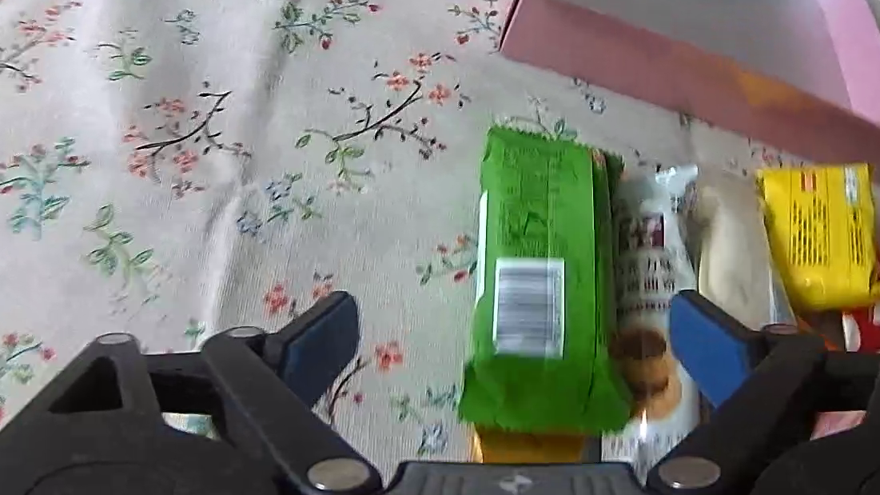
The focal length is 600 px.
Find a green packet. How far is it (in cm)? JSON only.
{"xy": [541, 281], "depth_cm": 18.3}
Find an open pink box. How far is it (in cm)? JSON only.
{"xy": [678, 73], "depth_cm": 27.9}
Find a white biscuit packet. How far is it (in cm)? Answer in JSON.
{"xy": [650, 257], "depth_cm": 21.2}
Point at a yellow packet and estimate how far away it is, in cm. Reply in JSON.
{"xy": [822, 233], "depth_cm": 23.9}
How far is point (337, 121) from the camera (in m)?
0.244
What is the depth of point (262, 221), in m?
0.210
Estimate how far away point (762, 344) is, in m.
0.101
